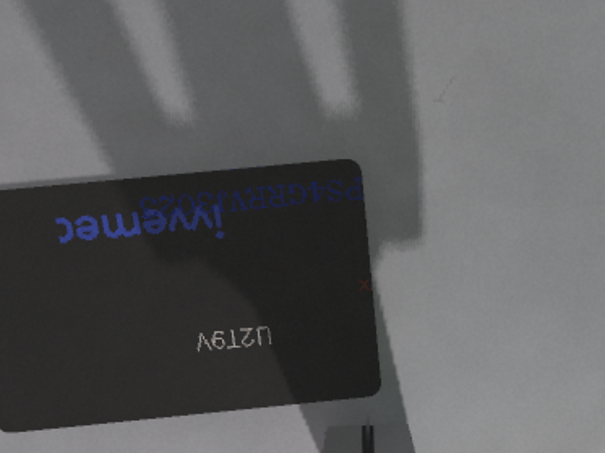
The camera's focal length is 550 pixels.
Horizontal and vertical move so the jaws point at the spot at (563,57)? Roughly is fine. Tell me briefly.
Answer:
Needs 2 in right and 3 in up to point at the spot at (563,57).
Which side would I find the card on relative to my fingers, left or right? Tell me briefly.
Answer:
Left, I think.
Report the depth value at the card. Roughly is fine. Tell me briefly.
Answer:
Maybe 5 in.
